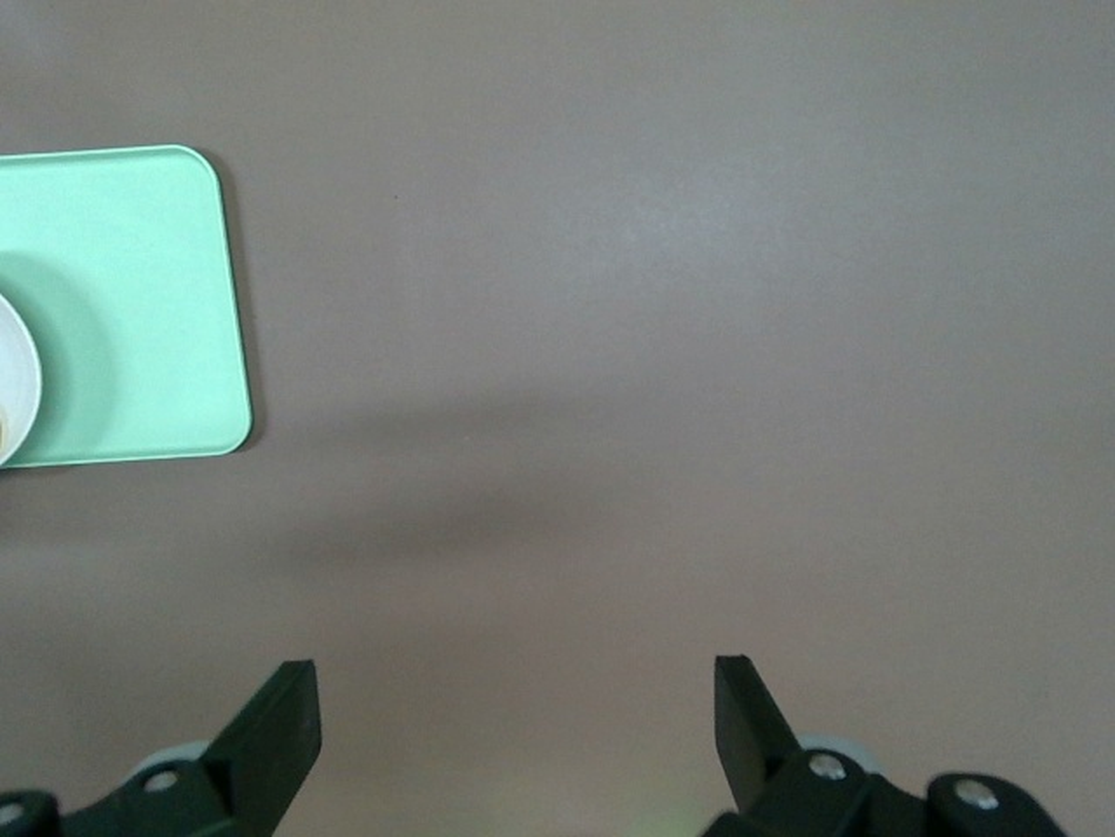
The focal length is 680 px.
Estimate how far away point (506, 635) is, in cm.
63.4
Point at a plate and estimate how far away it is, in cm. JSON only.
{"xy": [21, 375], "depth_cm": 59.4}
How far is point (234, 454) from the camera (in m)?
0.61
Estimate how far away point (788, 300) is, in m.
0.58
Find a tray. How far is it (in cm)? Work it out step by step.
Pixel: (114, 243)
Edge pixels: (112, 151), (131, 459)
Size in pixels = √((131 - 112)² + (459 - 151)²) = 309 px
Physical size ≈ 26.7 cm
Distance = focal length × physical size / size in pixels = 680 × 26.7 / 309 = 58.8 cm
